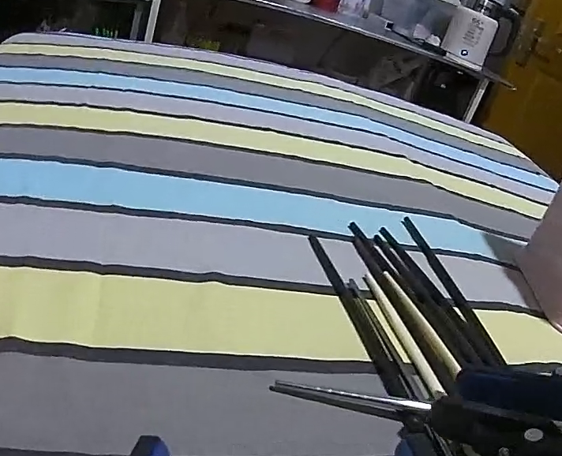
Seen from the camera, the surface at (526, 349) lies at a depth of 0.26 metres.
Depth-wise, of the surface at (455, 229) and the surface at (211, 194), the nearer is the surface at (211, 194).
In the real scene, the surface at (211, 194) and the surface at (500, 164) are separated by 0.44 metres, point to point.
Seen from the camera, the surface at (500, 164) lies at a depth of 0.59 metres.
The surface at (526, 349) and the surface at (418, 405) are 0.11 metres apart.
The distance from the camera to the surface at (511, 17) is 1.28 metres.
The 3D distance between the surface at (511, 17) and the surface at (162, 23) comes to 1.05 metres.
